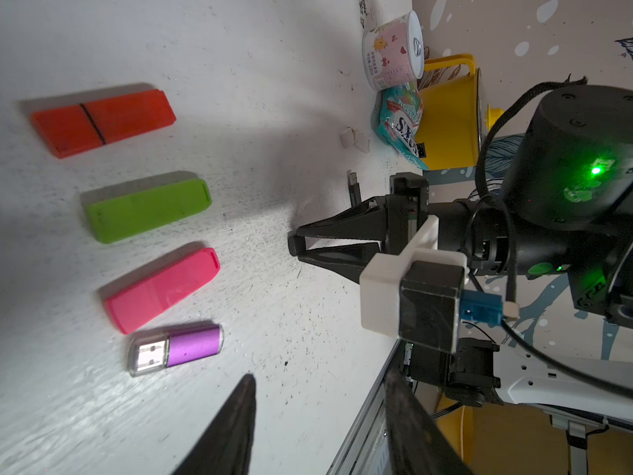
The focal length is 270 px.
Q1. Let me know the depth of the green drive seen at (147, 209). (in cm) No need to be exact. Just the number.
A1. 13

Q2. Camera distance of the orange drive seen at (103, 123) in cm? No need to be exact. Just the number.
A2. 12

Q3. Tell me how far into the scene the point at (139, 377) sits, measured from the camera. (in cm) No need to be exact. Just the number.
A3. 14

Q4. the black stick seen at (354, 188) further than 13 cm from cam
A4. Yep.

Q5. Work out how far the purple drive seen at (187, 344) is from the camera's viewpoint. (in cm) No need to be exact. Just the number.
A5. 15

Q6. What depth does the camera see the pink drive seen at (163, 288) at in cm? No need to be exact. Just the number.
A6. 14

